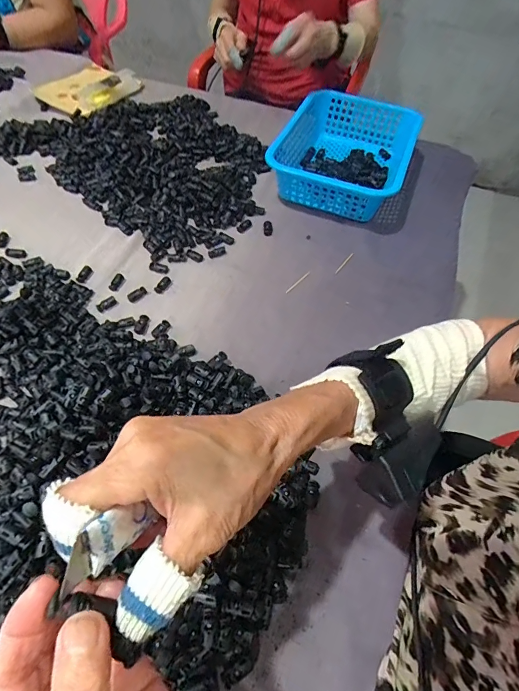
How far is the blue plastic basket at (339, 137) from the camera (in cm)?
70.8
